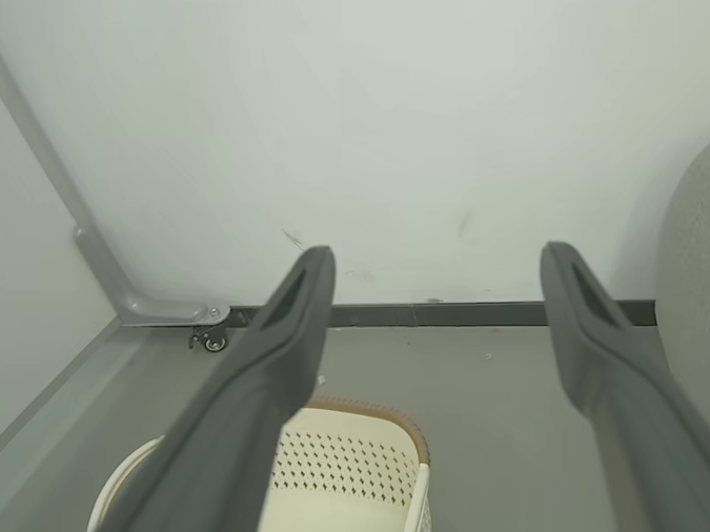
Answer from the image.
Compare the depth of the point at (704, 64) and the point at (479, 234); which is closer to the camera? The point at (704, 64).
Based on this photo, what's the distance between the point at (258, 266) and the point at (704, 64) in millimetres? About 629 mm.
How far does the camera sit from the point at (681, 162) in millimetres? About 525 mm.
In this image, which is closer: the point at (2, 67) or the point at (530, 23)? The point at (530, 23).
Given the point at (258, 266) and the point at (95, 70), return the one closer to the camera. The point at (95, 70).
